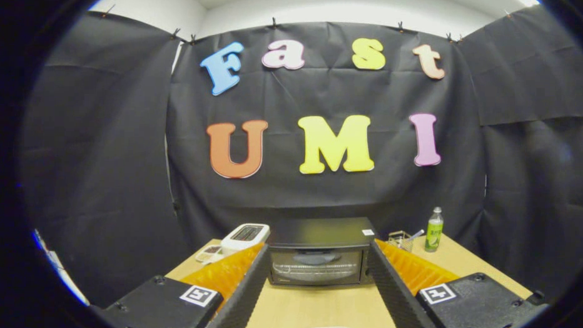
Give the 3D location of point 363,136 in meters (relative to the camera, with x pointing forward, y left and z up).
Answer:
(0.939, -0.345, 0.154)

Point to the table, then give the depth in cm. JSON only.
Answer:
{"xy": [283, 318], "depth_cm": 37.1}

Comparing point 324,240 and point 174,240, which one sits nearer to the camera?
point 324,240

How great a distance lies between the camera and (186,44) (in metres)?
1.03

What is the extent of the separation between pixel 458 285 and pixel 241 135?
102.0cm

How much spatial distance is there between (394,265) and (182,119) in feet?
3.83

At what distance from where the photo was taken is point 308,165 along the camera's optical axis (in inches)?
37.19

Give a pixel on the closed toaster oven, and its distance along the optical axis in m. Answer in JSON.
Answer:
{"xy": [319, 252], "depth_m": 0.471}

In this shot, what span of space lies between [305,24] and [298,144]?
90.1 centimetres

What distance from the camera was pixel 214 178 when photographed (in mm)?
977

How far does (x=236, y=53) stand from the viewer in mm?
1040

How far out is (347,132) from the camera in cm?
95.4

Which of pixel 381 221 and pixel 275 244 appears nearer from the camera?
pixel 275 244

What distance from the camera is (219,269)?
0.10 m

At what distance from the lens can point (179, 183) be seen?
1.00 m

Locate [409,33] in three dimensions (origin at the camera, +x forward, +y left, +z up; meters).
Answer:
(0.916, -0.732, 1.018)

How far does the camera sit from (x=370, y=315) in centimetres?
34.3

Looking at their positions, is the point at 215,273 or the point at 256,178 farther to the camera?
the point at 256,178

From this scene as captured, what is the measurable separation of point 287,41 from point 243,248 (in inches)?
47.67
